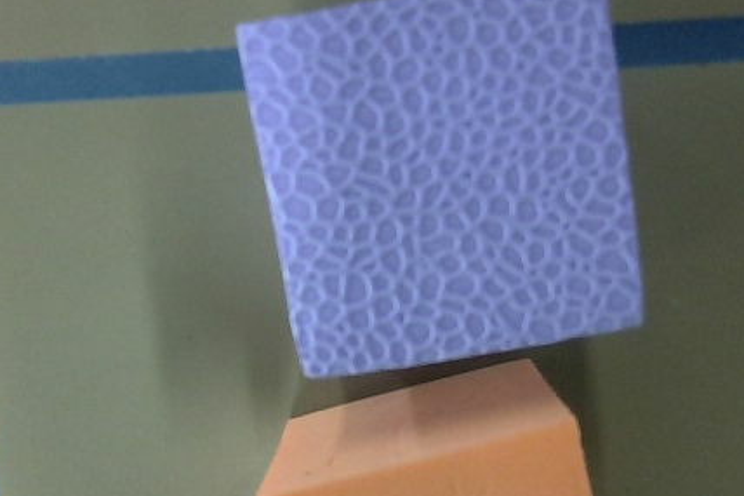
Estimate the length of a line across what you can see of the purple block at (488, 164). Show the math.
Real span ≈ 5.7 cm
Edges: (272, 206), (624, 139)
Span in the image = √((624 − 272)² + (206 − 139)²) = 358 px
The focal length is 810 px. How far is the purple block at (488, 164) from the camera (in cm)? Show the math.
Distance from the camera = focal length × real span ÷ span in the image = 810 × 5.7 ÷ 358 = 12.9 cm
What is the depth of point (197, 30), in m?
0.188
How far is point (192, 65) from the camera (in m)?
0.188
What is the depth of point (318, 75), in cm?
12.8
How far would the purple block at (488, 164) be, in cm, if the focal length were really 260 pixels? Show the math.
Distance from the camera = focal length × real span ÷ span in the image = 260 × 5.7 ÷ 358 = 4.1 cm
